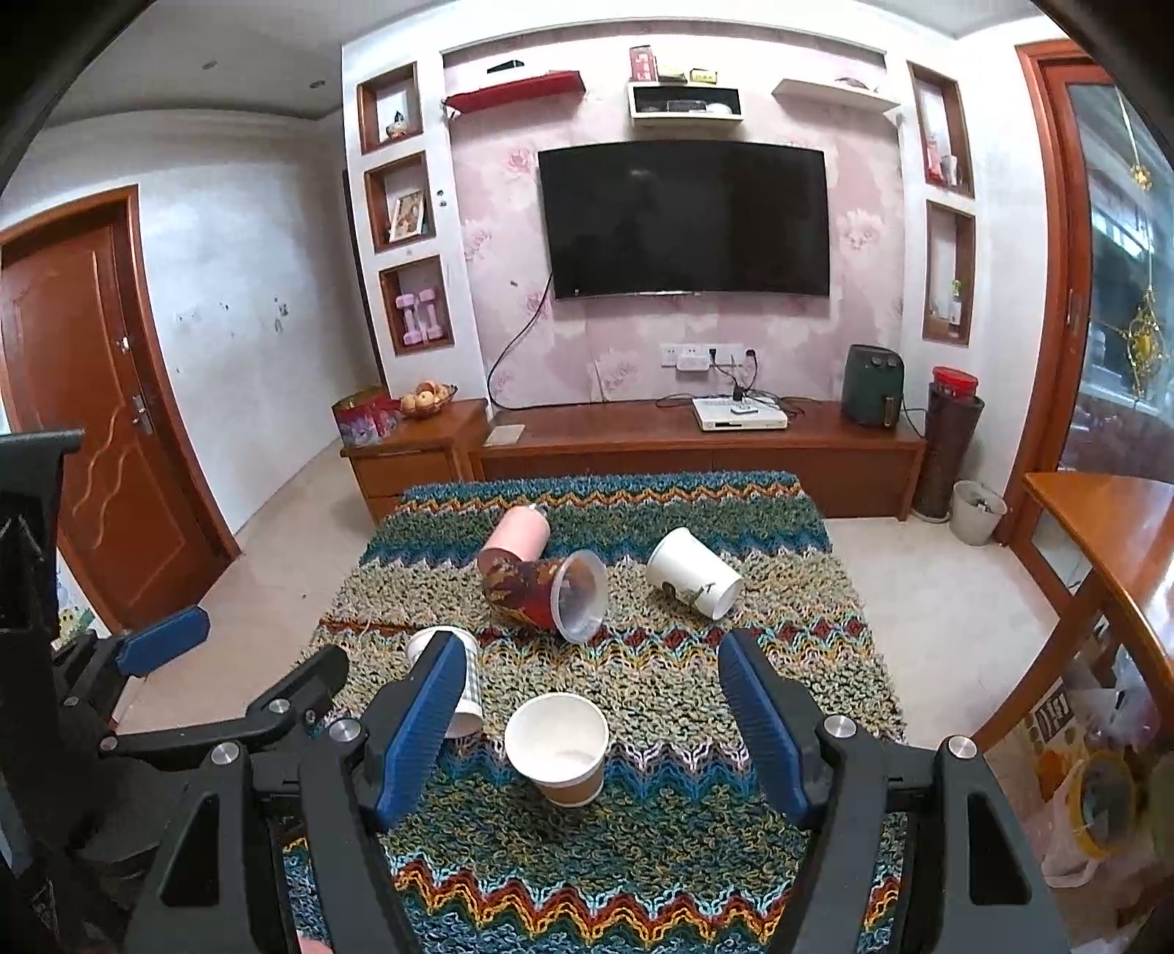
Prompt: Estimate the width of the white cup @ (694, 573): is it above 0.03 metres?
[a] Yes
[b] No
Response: a

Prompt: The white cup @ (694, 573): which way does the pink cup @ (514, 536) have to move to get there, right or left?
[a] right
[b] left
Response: a

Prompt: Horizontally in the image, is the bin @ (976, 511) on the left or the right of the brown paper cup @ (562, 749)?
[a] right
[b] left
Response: a

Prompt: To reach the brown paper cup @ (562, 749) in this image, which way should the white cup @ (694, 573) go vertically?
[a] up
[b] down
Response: b

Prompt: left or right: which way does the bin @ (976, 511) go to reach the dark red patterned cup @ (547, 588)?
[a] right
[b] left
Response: b

